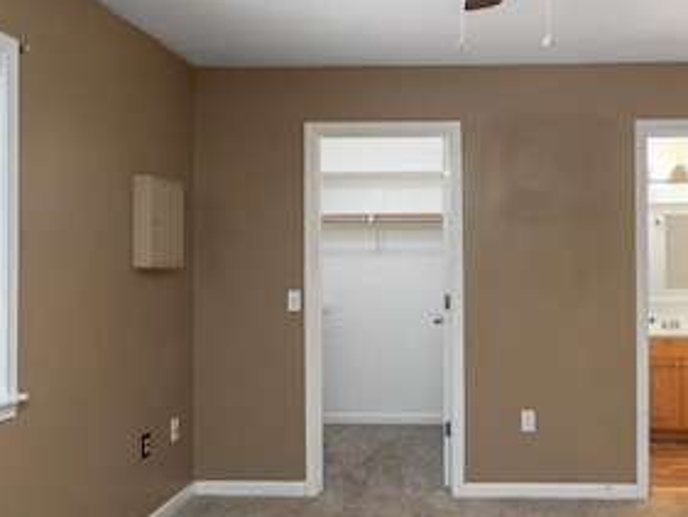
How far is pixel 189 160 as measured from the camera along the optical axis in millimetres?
3965

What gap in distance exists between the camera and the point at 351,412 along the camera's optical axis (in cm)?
562

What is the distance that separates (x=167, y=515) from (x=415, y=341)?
2.46m

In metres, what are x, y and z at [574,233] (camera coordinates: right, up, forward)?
(1.28, 0.13, 3.61)

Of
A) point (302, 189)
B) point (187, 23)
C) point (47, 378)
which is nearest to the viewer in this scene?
point (47, 378)

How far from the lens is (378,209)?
5.48m

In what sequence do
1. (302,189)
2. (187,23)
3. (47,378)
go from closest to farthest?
(47,378)
(187,23)
(302,189)

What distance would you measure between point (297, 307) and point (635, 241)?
191 centimetres

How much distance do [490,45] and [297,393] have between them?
214 cm

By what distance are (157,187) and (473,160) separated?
162 cm

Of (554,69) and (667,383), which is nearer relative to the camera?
(554,69)

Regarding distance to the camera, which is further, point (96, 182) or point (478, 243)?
point (478, 243)

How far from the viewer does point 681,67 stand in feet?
11.5

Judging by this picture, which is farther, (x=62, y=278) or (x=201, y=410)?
(x=201, y=410)

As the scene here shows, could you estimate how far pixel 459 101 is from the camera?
12.3 ft

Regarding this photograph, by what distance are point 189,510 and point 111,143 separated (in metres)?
1.91

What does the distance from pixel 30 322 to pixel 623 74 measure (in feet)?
9.99

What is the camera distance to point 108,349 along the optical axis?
315 centimetres

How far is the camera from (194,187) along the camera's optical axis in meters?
4.01

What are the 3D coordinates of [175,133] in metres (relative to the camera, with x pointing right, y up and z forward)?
(-0.84, 0.65, 3.78)

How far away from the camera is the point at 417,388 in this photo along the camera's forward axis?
5507 mm

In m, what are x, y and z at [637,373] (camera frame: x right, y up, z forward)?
(1.61, -0.63, 3.52)

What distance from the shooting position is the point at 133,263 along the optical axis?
3.33m
